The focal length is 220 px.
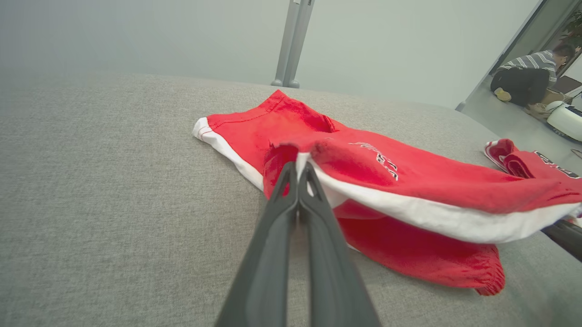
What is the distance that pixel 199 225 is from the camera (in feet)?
0.528

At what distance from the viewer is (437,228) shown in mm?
134

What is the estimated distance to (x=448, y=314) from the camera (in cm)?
16.4

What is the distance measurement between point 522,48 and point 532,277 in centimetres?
454.7

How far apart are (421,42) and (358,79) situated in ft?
0.829

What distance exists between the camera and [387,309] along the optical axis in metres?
0.154

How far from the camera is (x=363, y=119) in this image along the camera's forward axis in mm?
343

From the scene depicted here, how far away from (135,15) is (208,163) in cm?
51.7

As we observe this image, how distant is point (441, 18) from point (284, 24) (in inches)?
22.04

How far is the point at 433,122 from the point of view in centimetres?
41.9

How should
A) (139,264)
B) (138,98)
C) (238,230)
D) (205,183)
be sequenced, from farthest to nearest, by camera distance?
1. (138,98)
2. (205,183)
3. (238,230)
4. (139,264)

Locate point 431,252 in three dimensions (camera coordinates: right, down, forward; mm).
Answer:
(110, 77, 173)

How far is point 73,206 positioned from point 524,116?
3240 mm

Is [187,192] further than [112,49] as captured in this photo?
No

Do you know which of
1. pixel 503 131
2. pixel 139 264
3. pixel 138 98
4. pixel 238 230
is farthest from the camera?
pixel 503 131

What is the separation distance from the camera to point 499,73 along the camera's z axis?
7.999 feet

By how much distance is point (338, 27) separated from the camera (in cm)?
65.9

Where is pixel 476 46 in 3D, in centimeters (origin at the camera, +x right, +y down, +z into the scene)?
(74.5, -44.7, 86.3)

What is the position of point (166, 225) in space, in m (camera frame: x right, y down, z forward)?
(-0.089, 0.049, 0.155)

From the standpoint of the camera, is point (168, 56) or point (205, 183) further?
point (168, 56)

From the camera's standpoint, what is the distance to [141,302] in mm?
121

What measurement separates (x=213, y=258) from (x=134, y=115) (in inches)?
7.21

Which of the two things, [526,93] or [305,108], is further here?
[526,93]
